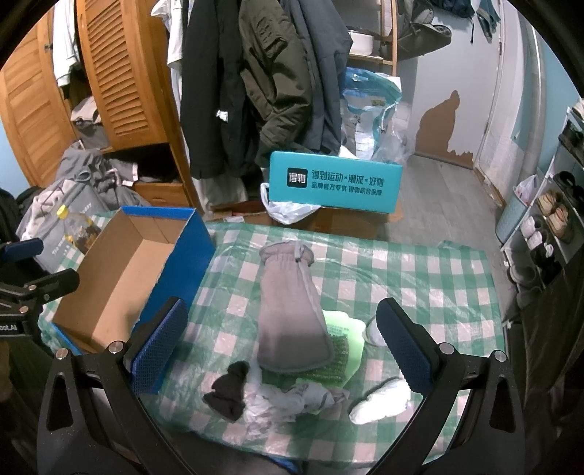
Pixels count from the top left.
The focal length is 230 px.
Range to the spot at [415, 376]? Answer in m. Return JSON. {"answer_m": 0.061}
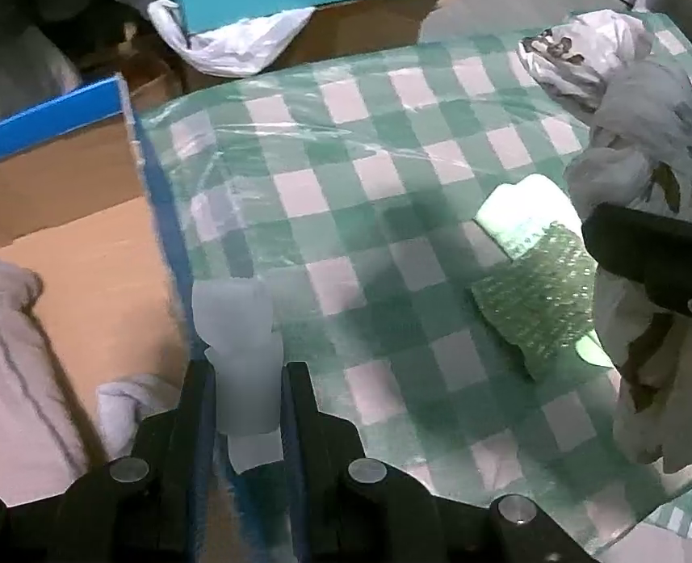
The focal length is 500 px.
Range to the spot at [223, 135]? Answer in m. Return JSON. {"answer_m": 0.329}
